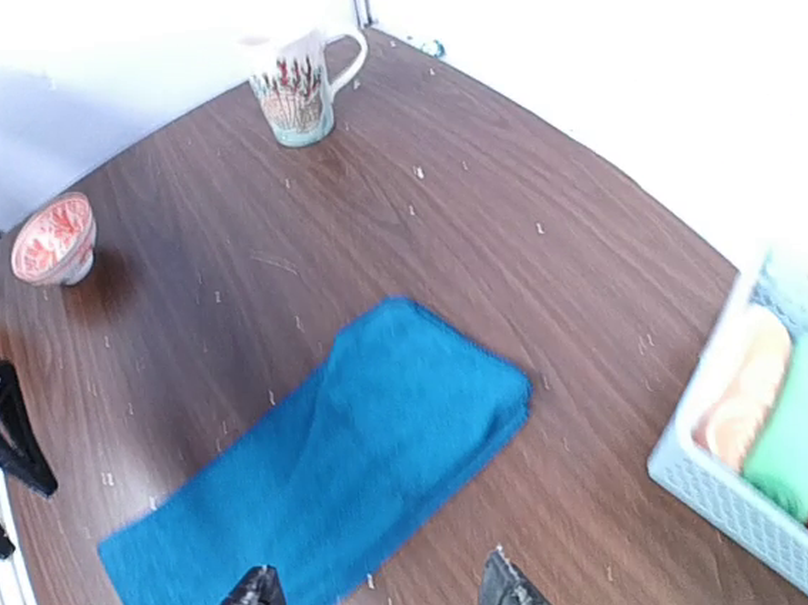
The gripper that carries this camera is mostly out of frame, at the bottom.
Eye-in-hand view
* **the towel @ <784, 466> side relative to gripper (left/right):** right
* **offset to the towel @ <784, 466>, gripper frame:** right 0.25 meters, down 0.08 meters, forward 0.10 meters
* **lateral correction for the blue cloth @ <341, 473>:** left
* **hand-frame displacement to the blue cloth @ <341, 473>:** left 0.03 meters, down 0.13 meters, forward 0.19 meters
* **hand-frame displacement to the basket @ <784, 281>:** right 0.33 meters, up 0.01 meters, forward 0.23 meters
